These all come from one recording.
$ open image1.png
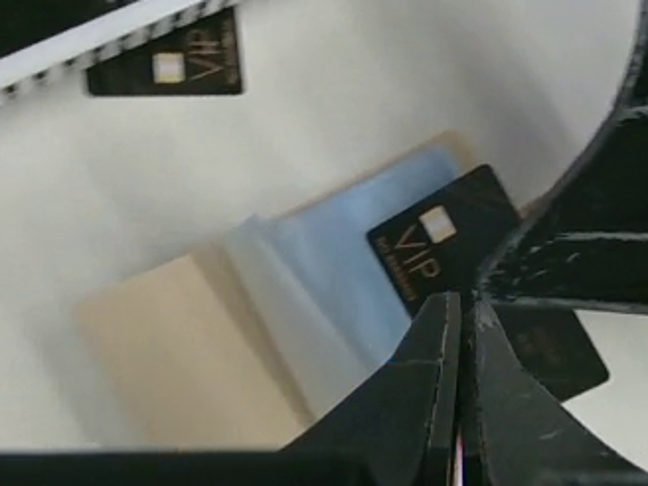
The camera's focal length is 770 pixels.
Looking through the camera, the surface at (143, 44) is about twenty-eight centimetres away.
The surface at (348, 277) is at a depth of twenty-eight centimetres.
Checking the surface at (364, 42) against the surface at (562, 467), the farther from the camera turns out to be the surface at (364, 42).
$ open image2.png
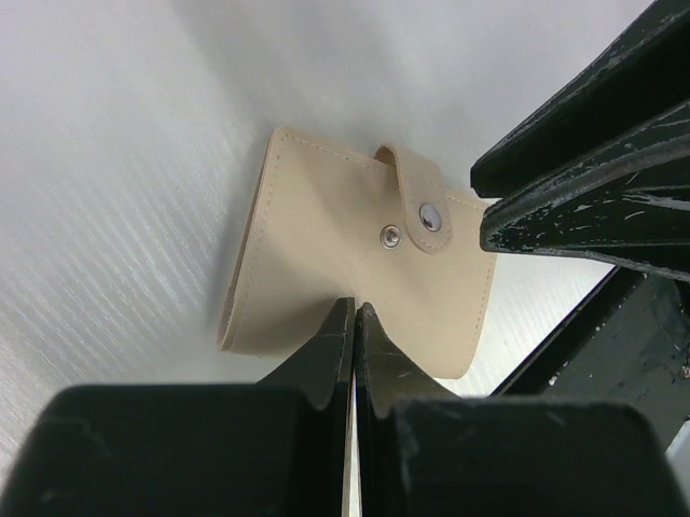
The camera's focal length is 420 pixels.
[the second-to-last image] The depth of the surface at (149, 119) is twenty-eight centimetres.
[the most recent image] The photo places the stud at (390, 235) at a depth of fifteen centimetres.
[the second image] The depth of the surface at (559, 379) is twenty-three centimetres.
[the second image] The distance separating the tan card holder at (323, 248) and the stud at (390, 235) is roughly three centimetres.
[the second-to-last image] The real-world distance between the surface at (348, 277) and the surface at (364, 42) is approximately nine centimetres.
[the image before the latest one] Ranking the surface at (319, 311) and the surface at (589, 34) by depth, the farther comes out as the surface at (589, 34).
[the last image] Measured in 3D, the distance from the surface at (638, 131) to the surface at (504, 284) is thirteen centimetres.
